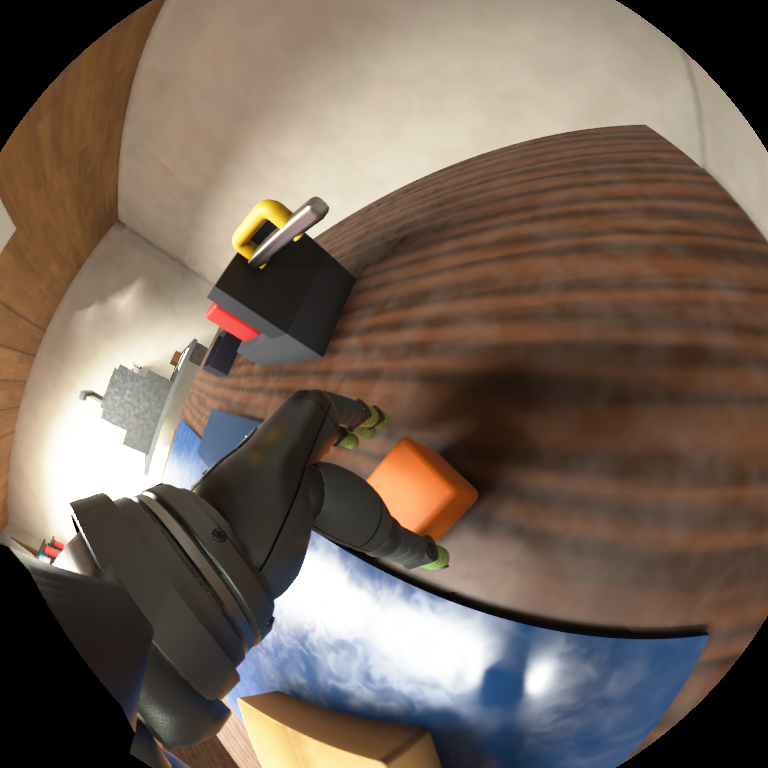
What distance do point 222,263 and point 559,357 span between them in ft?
14.86

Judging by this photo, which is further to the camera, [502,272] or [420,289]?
[420,289]

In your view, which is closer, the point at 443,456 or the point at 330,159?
the point at 443,456

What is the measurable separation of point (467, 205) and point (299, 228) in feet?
0.92

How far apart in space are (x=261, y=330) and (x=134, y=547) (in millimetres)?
374

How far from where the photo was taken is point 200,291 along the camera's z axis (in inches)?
151.05

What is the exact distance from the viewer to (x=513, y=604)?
0.409 ft

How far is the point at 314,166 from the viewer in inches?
68.78

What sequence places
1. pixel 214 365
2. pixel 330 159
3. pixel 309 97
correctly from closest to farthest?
1. pixel 214 365
2. pixel 309 97
3. pixel 330 159

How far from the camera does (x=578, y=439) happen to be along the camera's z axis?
5.95 inches

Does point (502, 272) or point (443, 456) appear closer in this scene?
point (443, 456)

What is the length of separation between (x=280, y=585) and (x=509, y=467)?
16.8 centimetres

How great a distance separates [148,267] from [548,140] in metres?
5.30

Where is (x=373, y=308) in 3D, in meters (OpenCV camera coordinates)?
(-0.015, -0.107, 0.373)

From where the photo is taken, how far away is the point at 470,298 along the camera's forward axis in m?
0.27

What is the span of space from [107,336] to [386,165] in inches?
179.54

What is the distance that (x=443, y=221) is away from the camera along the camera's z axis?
0.37 metres

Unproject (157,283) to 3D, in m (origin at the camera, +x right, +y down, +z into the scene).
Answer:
(-3.813, -1.692, 3.201)

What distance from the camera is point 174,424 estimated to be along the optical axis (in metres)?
3.53

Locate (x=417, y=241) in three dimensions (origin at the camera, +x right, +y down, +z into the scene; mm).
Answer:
(53, -226, 386)

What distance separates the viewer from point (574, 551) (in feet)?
0.39

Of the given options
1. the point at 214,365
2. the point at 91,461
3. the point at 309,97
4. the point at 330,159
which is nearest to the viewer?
the point at 214,365

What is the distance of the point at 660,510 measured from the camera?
0.300 feet
